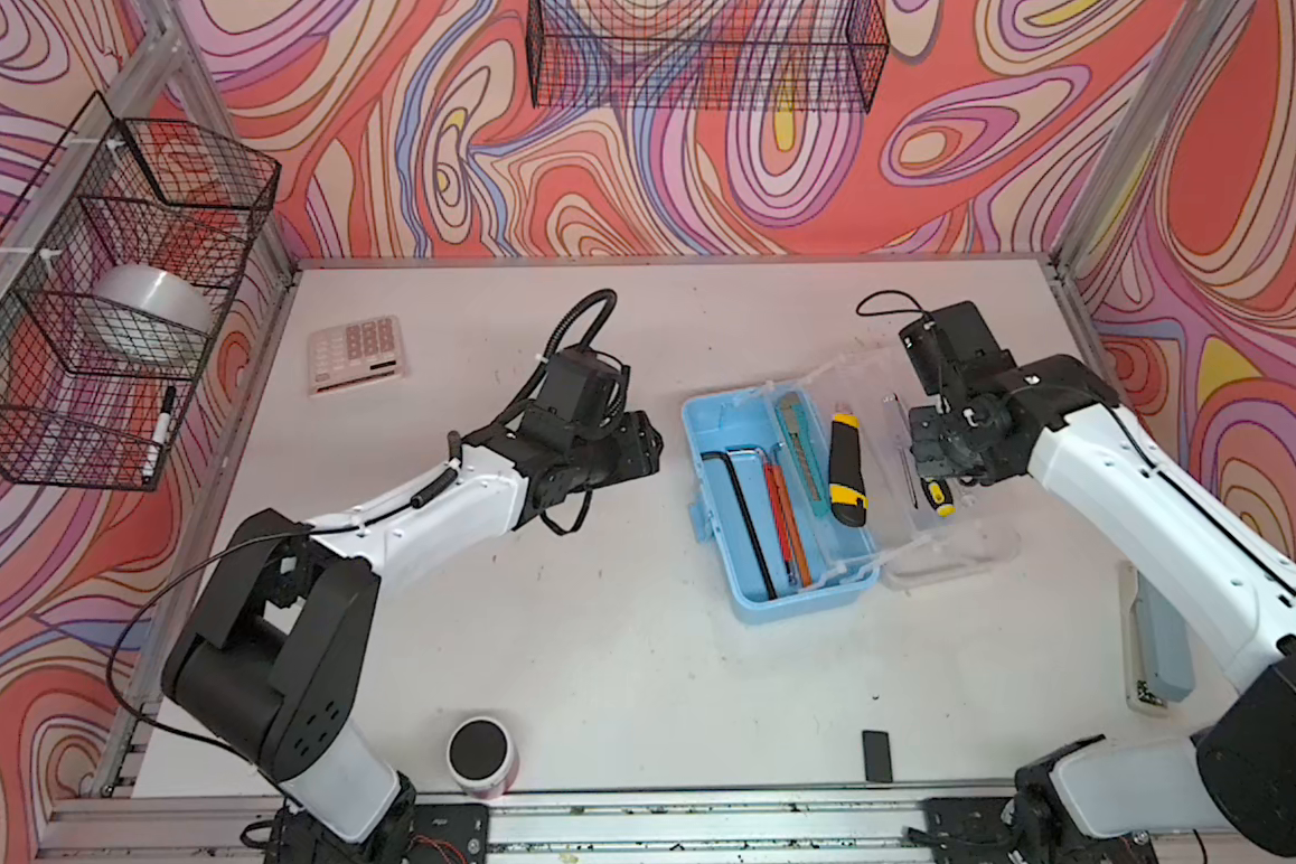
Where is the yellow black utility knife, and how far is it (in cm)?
(848, 505), 88.1 cm
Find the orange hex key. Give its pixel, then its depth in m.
(798, 547), 0.934 m
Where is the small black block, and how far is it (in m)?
(877, 759), 0.795 m
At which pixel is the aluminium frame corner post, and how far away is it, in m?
(1148, 135), 1.089 m
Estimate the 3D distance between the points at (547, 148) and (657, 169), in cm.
15.7
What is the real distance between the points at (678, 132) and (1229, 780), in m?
0.895
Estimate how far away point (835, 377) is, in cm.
96.8
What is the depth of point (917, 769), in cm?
79.3
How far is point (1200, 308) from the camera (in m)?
0.985
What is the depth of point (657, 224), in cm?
124.2
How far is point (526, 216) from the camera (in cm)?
122.1
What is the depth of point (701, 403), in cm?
99.7
